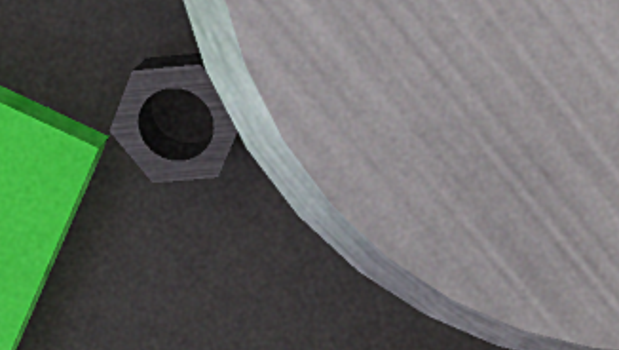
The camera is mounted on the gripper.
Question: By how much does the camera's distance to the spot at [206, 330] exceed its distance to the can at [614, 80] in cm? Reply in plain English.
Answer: The depth of the spot at [206, 330] exceeds that of the can at [614, 80] by 4.9 cm.

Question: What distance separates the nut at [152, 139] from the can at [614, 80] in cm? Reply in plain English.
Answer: The distance of the nut at [152, 139] from the can at [614, 80] is about 5.6 cm.

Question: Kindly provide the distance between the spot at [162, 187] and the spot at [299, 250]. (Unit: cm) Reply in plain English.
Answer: The estimated distance from the spot at [299, 250] to the spot at [162, 187] is 1.8 cm.

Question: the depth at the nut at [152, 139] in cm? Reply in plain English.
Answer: The nut at [152, 139] has a depth from the camera of 11.4 cm.

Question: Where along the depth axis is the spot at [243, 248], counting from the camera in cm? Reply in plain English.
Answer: From where the picture was taken, the spot at [243, 248] is about 12.2 cm away.

